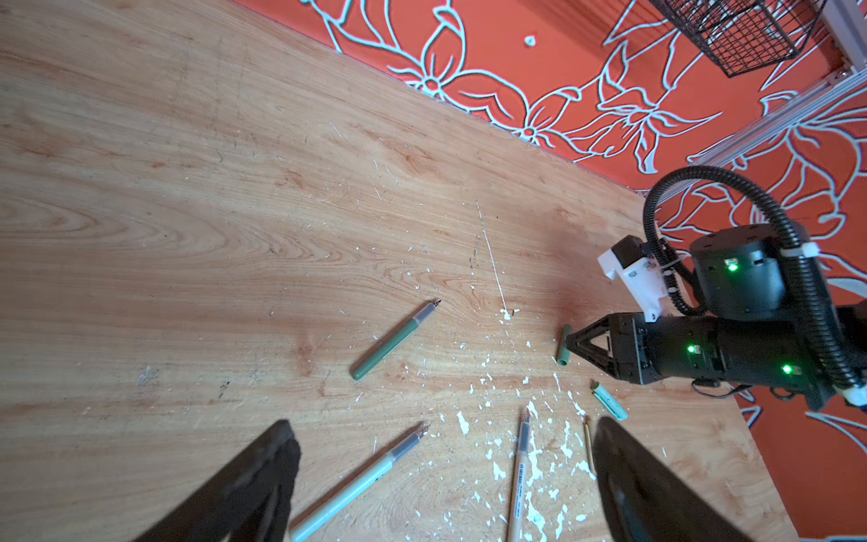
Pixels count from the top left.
1. How far should the hand move laterally to line up with the slim dark green pen?
a: right 1.1 inches
b: left 1.1 inches
b
2. Along the approach vector, what's the offset from the TCP to the slim dark green pen?
a: 4.3 inches
b: 2.4 inches
c: 7.7 inches
d: 13.6 inches
c
